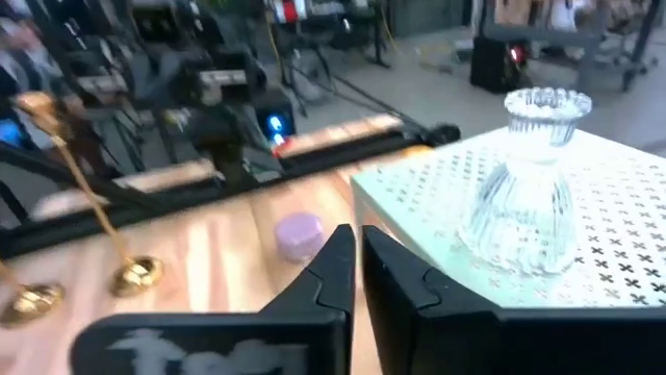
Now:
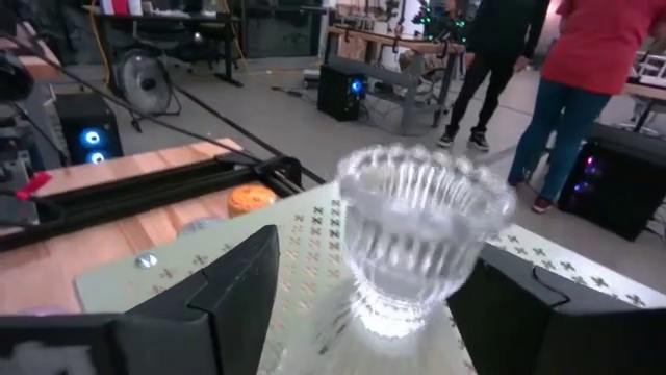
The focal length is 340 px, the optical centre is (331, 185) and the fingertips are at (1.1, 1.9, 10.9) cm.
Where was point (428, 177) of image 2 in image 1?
[550, 100]
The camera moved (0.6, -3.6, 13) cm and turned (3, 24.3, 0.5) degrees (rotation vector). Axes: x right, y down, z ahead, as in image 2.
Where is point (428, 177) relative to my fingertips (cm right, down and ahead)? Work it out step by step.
In image 1: (550, 100)
Lens distortion: too large to triangulate
Estimated depth ≈ 9.2 cm
Right of the camera = (x − centre x) × depth ÷ focal length = (428 − 331) × 9.2 ÷ 340 = 2.6 cm
Down from the camera = (y − centre y) × depth ÷ focal length = (177 − 185) × 9.2 ÷ 340 = -0.2 cm
Offset = (right, down, depth) − fingertips = (2.6, -0.2, 9.2) − (1.1, 1.9, 10.9) = (1.5, -2.1, -1.7) cm
Between the fingers? no
